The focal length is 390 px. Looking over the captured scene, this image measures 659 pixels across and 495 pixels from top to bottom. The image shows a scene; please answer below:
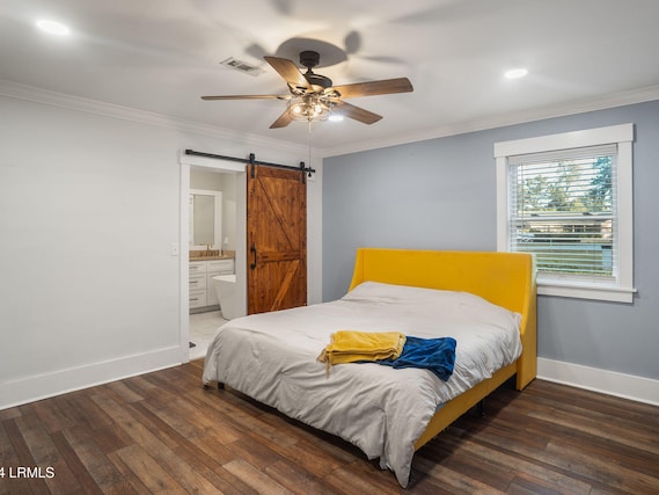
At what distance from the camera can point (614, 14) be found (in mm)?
2046

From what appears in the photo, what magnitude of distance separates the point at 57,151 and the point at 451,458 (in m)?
3.82

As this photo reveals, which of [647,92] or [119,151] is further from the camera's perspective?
[119,151]

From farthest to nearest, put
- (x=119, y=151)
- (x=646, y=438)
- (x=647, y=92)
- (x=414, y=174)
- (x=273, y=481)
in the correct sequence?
(x=414, y=174), (x=119, y=151), (x=647, y=92), (x=646, y=438), (x=273, y=481)

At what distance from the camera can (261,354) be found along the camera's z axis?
293 cm

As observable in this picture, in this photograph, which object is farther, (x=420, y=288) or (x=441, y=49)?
(x=420, y=288)

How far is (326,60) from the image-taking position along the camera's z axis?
261 centimetres

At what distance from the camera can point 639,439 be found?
252 centimetres

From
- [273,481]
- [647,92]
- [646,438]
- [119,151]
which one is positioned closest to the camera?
[273,481]

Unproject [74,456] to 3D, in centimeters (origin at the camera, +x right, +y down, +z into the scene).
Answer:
(-155, 127, 237)

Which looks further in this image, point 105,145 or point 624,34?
point 105,145

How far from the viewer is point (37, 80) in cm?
299

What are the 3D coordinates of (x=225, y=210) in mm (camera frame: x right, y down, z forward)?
(-1919, -683, 7178)

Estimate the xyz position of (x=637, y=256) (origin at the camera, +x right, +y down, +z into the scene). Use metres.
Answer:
(2.53, 0.08, 3.16)

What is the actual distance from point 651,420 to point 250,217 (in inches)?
163

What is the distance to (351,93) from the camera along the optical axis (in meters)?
2.45

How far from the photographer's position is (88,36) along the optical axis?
2297mm

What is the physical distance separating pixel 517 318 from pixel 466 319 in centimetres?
47

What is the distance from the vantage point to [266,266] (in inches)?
193

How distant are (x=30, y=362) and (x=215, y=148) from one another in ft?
8.61

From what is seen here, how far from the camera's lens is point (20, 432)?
2660mm

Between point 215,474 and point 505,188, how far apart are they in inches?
136

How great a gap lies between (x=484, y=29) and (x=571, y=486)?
2.56 m
